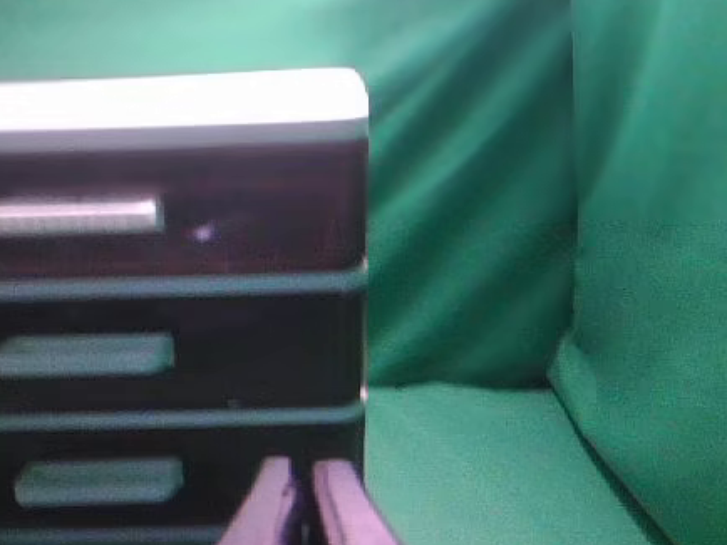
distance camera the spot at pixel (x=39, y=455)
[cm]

It's roughly 51.2 centimetres from the lens.

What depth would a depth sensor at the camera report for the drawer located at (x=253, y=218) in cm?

That's 47.5 centimetres.

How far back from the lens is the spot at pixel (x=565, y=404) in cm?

It's roughly 72.3 centimetres from the lens.

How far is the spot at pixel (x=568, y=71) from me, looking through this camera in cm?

Maybe 69.5 centimetres.

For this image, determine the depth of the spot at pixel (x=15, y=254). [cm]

That's 47.4 centimetres.

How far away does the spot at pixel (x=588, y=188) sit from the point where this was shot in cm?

Depth: 67.6 centimetres.

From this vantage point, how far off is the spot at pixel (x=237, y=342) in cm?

I'd estimate 49.4 centimetres.

